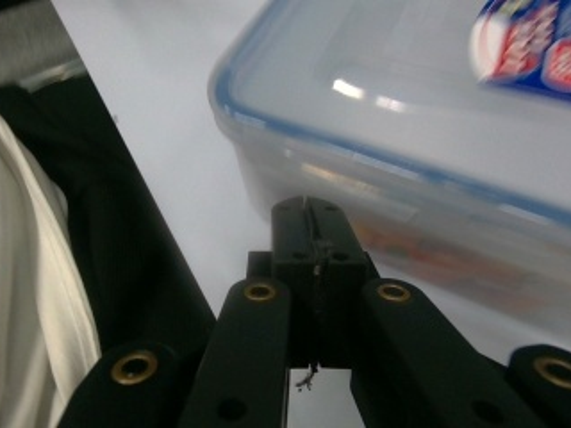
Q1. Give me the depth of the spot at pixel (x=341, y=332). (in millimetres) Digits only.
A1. 77

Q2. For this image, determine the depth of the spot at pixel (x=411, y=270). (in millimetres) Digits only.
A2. 161

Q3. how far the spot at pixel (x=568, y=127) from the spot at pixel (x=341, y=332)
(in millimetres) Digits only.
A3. 174

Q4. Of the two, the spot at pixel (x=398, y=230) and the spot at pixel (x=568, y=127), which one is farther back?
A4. spot at pixel (x=568, y=127)

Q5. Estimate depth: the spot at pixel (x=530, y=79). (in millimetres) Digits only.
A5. 107

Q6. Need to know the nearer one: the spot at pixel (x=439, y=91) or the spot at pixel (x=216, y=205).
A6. spot at pixel (x=216, y=205)

